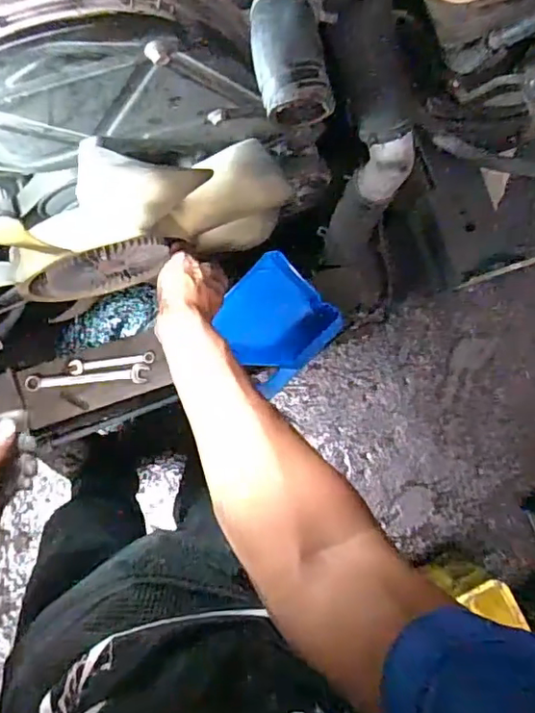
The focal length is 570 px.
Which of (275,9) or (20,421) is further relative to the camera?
(20,421)

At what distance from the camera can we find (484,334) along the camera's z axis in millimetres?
1485

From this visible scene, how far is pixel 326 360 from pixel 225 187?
2.963ft

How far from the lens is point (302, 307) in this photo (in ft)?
2.737

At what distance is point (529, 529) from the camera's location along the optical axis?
1.522 metres

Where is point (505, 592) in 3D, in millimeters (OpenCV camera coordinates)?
(500, 492, 1285)

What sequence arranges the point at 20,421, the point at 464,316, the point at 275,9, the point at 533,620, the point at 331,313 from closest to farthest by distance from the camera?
the point at 275,9 < the point at 20,421 < the point at 331,313 < the point at 533,620 < the point at 464,316

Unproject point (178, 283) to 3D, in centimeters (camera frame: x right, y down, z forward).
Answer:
(-8.7, -7.2, 54.5)

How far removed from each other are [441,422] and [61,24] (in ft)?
4.376

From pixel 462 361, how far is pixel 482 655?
1.264 meters

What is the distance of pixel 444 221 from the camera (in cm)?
88.7

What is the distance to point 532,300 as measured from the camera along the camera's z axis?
156.9 cm

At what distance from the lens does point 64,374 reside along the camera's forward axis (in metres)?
0.842

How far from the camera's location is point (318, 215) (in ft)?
2.963

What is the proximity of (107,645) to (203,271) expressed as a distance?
326 mm

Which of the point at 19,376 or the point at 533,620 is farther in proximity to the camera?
the point at 533,620

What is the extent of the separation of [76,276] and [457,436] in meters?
1.163

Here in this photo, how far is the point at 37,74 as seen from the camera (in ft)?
1.202

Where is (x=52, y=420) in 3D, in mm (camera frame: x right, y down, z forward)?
(-324, 94, 848)

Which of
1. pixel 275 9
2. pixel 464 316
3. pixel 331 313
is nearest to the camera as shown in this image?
pixel 275 9

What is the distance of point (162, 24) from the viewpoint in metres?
0.373

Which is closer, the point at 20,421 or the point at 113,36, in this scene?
the point at 113,36

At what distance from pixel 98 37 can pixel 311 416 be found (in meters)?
1.129
